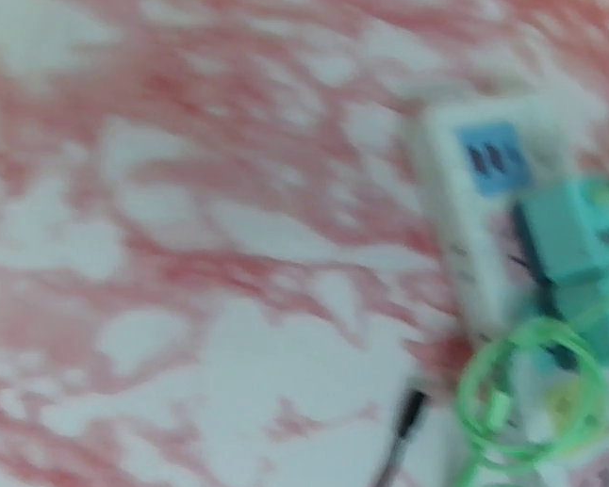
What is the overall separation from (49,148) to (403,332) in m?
0.181

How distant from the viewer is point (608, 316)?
0.232 metres

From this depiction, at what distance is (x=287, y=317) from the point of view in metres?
0.274

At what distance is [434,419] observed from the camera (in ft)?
0.924

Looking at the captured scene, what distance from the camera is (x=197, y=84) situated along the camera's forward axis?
28.7cm

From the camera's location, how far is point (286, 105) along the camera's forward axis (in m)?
0.296

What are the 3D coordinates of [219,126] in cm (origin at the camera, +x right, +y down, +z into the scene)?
(-3.9, -5.3, 28.5)

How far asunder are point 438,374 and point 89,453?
16.1cm

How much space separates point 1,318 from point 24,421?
0.043m

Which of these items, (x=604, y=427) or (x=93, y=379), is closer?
(x=93, y=379)

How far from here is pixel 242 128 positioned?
288 mm

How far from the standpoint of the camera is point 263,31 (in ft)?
0.989

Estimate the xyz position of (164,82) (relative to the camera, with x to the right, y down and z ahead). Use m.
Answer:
(-0.065, -0.075, 0.283)

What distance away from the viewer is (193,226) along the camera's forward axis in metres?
0.272

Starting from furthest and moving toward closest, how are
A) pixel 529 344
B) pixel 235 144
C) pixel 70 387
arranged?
pixel 235 144 → pixel 529 344 → pixel 70 387

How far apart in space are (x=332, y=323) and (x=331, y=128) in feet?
0.302

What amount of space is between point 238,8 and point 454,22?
4.73 inches

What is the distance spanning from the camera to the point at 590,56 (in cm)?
36.1

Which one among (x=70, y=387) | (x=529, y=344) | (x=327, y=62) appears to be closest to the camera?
(x=70, y=387)

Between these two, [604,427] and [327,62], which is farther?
[327,62]

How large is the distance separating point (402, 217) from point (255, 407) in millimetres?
111

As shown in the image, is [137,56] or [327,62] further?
[327,62]

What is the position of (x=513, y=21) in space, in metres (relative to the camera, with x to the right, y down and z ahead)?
(0.120, -0.136, 0.348)
